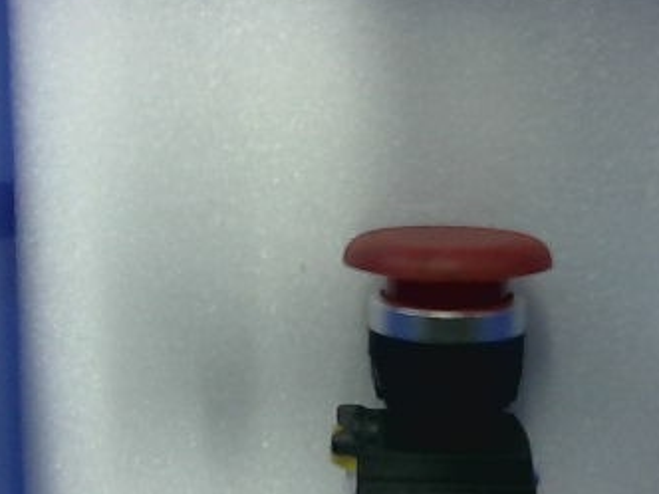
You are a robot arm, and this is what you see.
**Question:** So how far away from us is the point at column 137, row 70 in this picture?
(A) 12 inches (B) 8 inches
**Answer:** B

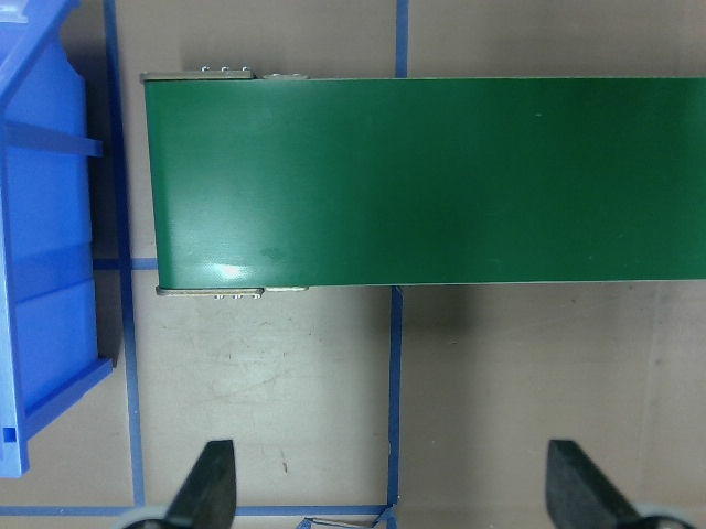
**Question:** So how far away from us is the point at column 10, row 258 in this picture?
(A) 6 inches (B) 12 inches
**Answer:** B

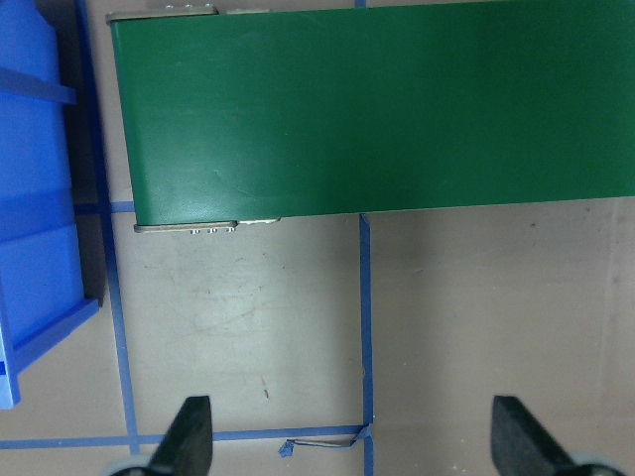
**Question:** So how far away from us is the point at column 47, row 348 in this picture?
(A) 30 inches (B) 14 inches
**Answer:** B

